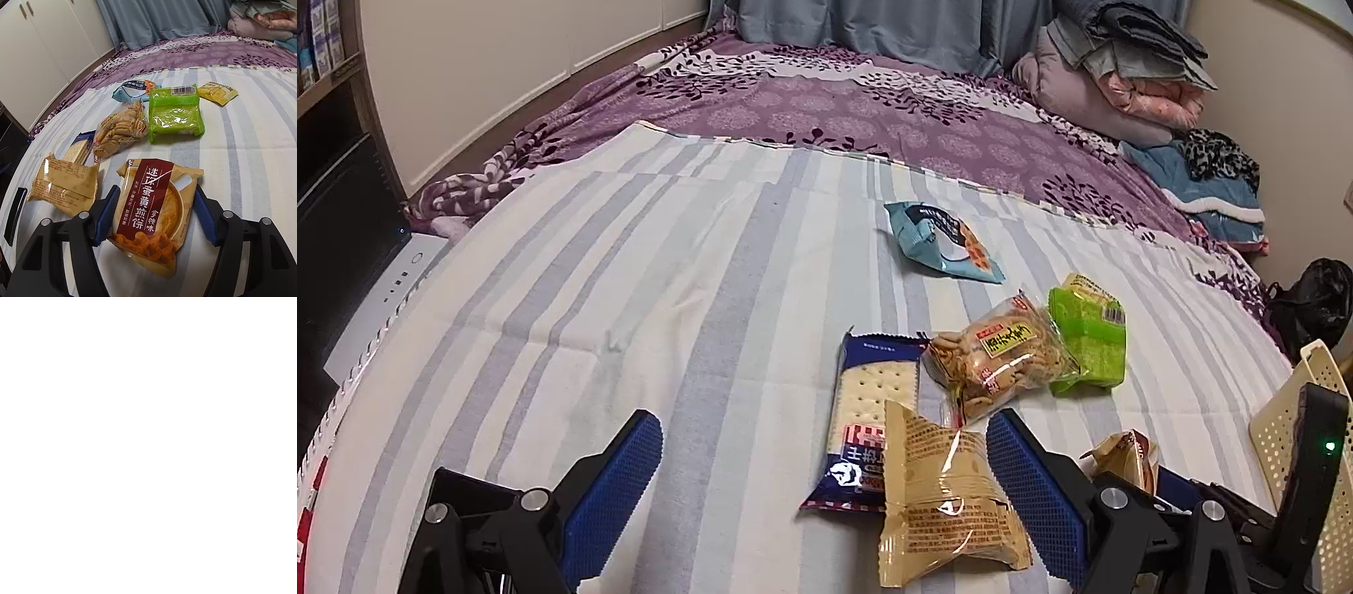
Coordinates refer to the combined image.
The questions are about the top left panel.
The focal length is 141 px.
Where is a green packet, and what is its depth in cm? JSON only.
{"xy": [175, 116], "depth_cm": 15.7}
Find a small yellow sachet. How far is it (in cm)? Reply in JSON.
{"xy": [218, 92], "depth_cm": 19.8}
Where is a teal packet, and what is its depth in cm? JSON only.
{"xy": [134, 89], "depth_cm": 28.2}
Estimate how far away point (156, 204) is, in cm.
10.0
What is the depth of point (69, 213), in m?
0.12
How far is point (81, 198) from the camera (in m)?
0.14
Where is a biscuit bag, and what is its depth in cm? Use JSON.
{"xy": [120, 130], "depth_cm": 17.5}
